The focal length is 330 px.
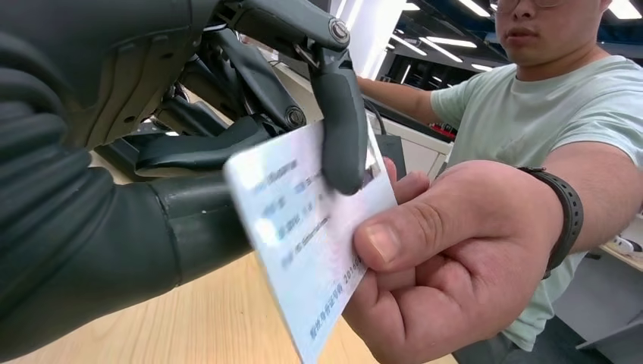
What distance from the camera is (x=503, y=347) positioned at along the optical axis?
0.610 metres

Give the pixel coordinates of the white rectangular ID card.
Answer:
(307,234)
